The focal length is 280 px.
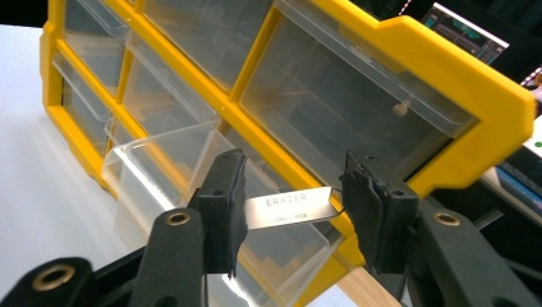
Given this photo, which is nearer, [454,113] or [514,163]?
[454,113]

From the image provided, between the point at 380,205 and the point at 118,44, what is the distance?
272 mm

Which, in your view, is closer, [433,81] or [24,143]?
[433,81]

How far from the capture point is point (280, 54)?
0.559 ft

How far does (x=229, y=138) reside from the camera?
0.669 ft

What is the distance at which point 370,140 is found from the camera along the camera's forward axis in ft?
0.500

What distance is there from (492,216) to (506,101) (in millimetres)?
1518

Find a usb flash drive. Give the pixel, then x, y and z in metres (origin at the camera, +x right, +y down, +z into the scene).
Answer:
[290,211], at (0.006, 0.018, 0.086)

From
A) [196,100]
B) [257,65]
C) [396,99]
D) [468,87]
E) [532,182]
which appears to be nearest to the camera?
[468,87]

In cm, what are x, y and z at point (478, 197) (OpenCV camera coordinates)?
(97.8, 20.8, 129.5)

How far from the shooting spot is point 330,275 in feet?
0.588

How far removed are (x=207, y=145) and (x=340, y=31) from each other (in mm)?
122

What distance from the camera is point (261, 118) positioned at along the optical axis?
0.190 metres

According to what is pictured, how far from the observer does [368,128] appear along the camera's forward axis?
5.94 inches

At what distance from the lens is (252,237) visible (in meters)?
0.220

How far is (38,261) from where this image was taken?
258mm

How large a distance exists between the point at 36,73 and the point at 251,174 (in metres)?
0.434

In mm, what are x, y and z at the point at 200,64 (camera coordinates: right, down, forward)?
(-53, -67, 209)
